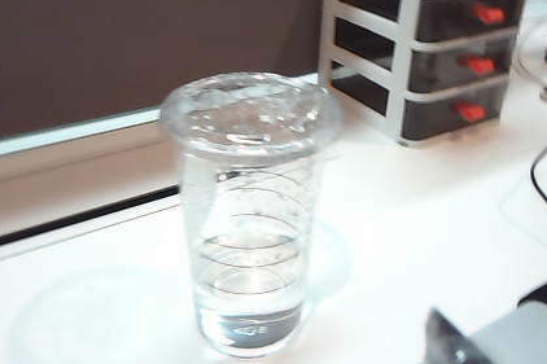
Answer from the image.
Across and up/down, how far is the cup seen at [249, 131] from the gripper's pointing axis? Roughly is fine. 1 centimeter to the right and 7 centimeters down
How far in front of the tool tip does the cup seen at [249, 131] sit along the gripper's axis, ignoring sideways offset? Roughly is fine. 18 centimeters
